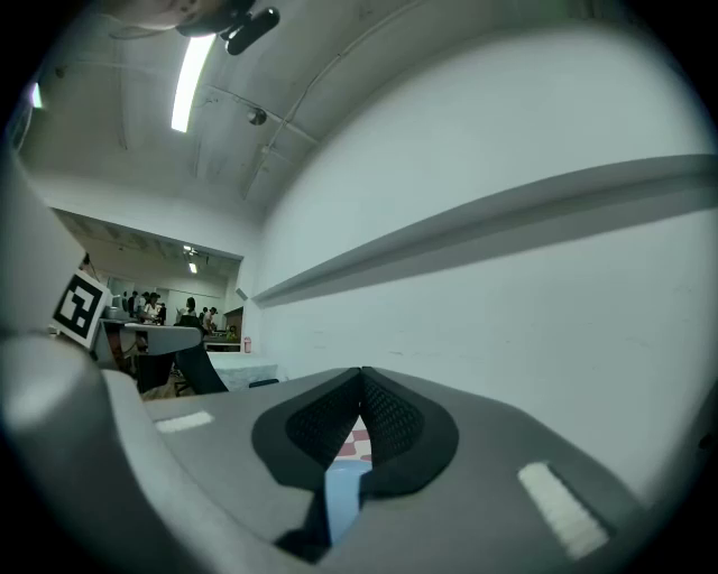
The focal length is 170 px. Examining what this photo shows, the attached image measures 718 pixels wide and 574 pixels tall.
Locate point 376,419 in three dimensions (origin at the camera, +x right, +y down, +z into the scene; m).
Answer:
(0.008, 0.082, 0.085)

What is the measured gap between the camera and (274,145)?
148.9cm

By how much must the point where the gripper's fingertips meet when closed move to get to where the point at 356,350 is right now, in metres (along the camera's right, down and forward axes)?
(-0.025, 0.315, 0.774)

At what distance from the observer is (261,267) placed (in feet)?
6.538

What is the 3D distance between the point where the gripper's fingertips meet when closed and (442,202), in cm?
60.9

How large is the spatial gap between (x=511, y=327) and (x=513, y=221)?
37.8 centimetres

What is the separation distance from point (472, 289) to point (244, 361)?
1.750m

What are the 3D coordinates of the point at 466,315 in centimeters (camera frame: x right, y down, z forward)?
(37.7, 12.0, 55.1)

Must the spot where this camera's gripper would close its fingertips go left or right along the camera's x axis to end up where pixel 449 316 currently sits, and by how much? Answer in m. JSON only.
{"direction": "right", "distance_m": 0.338}

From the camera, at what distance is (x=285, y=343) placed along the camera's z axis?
4.944ft

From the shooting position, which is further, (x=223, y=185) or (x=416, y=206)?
(x=223, y=185)

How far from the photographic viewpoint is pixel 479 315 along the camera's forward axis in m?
0.518

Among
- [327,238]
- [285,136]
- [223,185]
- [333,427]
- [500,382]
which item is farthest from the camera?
[223,185]

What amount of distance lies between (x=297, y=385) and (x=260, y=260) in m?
2.485

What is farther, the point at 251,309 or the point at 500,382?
the point at 251,309

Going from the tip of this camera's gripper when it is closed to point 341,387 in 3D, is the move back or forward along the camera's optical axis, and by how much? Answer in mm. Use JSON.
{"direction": "back", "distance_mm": 22}

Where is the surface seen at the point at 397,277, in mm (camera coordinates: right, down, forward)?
(168, -25, 789)

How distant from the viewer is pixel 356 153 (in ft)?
3.203

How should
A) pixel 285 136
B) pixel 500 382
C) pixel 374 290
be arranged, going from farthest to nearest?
pixel 285 136 → pixel 374 290 → pixel 500 382

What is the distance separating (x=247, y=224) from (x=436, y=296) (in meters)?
2.957

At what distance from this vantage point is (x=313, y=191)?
4.274 feet

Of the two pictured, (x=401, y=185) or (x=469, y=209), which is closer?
(x=469, y=209)

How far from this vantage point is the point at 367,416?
0.308ft

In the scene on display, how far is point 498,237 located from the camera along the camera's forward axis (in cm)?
50.7

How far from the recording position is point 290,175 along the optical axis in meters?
1.988

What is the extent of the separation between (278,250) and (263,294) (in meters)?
0.647

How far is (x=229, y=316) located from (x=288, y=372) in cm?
466.1
